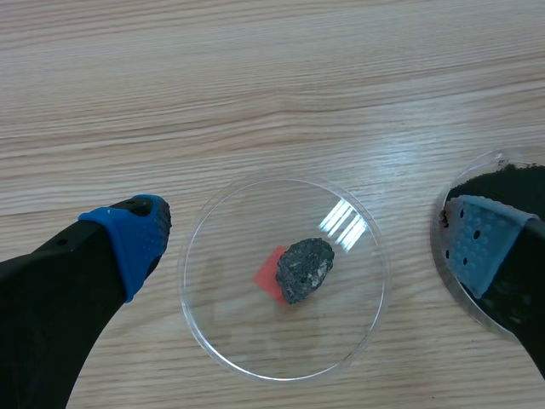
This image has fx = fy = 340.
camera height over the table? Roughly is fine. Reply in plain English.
The lens's height over the table is 6 inches.
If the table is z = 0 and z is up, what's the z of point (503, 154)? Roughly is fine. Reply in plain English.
Point (503, 154) is 0 inches above the table.
